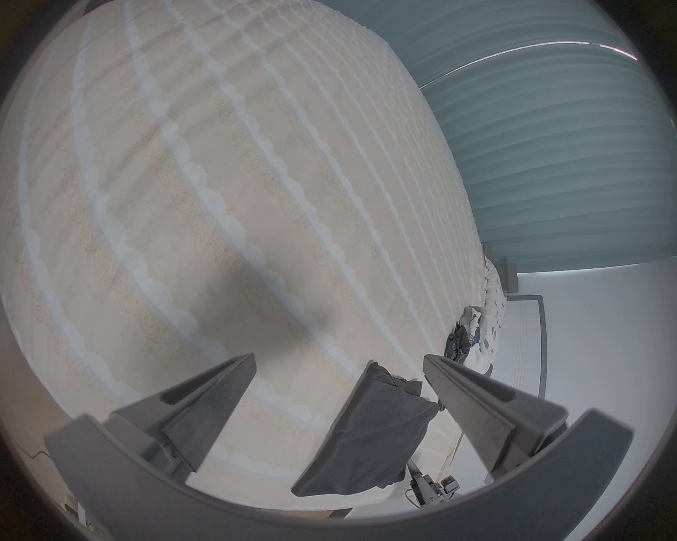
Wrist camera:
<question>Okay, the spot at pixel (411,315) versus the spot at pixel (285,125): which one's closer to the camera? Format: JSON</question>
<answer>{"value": "spot at pixel (285,125)"}</answer>
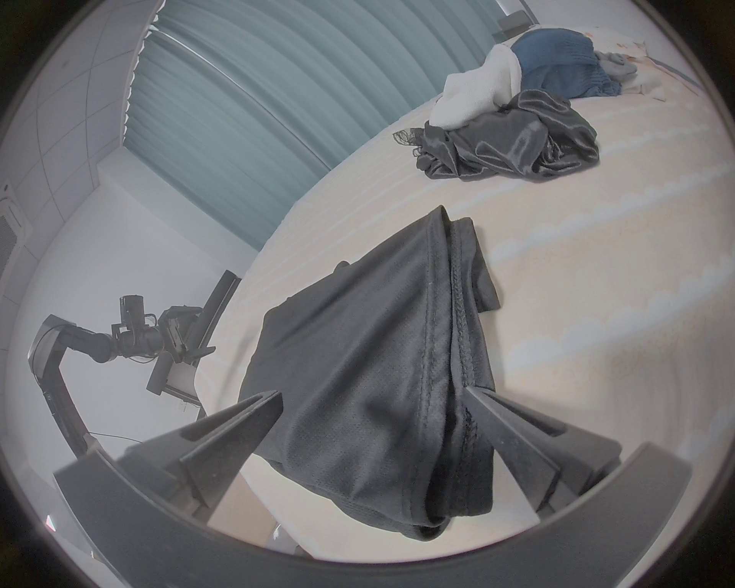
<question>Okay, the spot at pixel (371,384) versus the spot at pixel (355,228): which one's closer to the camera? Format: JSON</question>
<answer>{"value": "spot at pixel (371,384)"}</answer>
